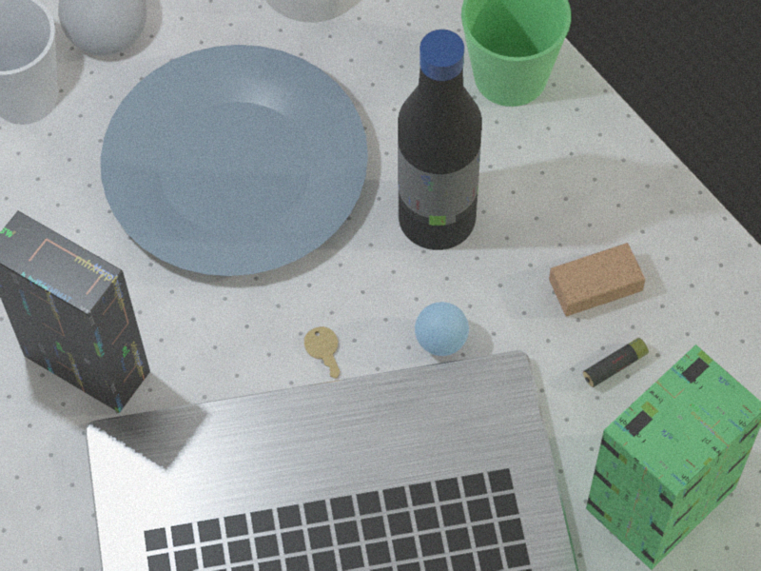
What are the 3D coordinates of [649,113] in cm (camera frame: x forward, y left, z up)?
(256.3, -34.4, 22.0)

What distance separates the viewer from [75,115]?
1.579 m

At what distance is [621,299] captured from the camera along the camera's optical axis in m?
1.501

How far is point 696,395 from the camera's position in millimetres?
1305

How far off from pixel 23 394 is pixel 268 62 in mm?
329

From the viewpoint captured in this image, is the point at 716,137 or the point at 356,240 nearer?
the point at 356,240

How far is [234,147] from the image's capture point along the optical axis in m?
1.560

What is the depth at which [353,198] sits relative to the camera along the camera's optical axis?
1.521 meters

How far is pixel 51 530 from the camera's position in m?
1.423

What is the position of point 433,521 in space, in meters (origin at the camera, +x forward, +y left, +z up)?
(1.409, -0.037, -0.166)

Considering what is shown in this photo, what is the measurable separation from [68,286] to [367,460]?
0.839 ft

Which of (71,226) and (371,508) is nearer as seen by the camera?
(371,508)

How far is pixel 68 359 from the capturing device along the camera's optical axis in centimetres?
142.5

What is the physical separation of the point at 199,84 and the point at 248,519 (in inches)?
14.43

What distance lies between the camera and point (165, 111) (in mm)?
1568

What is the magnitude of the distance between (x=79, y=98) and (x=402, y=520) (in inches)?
17.34

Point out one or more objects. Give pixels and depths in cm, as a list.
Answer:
- ball (441, 328): 144.9 cm
- cup (514, 38): 159.3 cm

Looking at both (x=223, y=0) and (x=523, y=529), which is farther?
(x=223, y=0)
